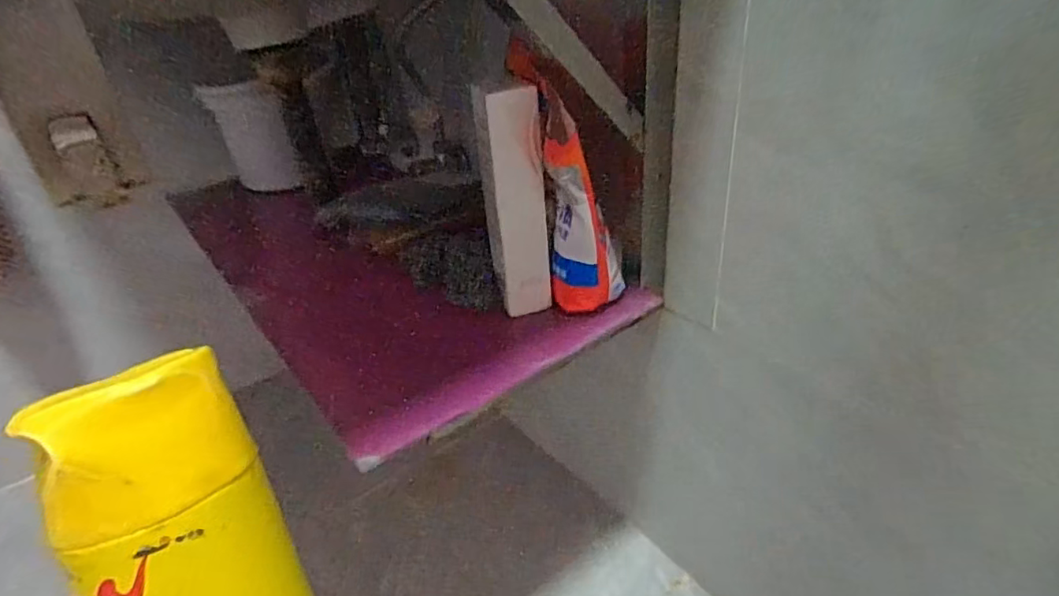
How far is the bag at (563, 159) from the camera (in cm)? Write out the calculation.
Edge pixels: (518, 37), (574, 314)
Actual size ≈ 22.6 cm
Apparent size = √((574 - 518)² + (314 - 37)²) = 283 px
Focal length ≈ 580 px
Depth = focal length × actual size / apparent size = 580 × 22.6 / 283 = 46.3 cm
